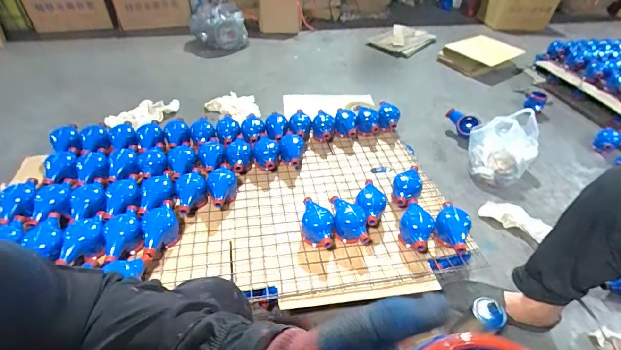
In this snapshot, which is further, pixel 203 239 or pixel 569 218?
pixel 203 239

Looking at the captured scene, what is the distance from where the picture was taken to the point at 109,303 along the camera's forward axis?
268mm

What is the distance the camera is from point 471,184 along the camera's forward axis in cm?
121.2

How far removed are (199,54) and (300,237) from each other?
1617 mm

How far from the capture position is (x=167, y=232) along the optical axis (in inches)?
31.86

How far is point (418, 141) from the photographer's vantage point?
54.49 inches

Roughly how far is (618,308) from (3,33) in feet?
10.544

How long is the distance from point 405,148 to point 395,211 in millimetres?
324

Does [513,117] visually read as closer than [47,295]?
No

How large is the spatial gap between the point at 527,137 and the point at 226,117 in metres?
1.097

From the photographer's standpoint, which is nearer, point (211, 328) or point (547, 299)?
point (211, 328)

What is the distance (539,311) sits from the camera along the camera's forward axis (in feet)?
2.466

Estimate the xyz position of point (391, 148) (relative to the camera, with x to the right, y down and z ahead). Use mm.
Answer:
(296, -96, 1183)

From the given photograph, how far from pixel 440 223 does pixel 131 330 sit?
766mm

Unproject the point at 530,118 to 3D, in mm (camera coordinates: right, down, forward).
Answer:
(809, -206, 1205)

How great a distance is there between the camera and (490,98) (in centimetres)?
169.9

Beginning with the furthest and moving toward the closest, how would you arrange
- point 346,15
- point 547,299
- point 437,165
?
1. point 346,15
2. point 437,165
3. point 547,299

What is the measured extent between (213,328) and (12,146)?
5.448 feet

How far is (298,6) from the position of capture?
212.1cm

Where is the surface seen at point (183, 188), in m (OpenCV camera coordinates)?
(-0.365, 0.038, 0.909)

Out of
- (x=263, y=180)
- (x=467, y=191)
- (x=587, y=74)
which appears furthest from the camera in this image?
(x=587, y=74)

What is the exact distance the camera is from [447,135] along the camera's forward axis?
146.0cm

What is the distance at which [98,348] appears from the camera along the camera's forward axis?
9.55 inches
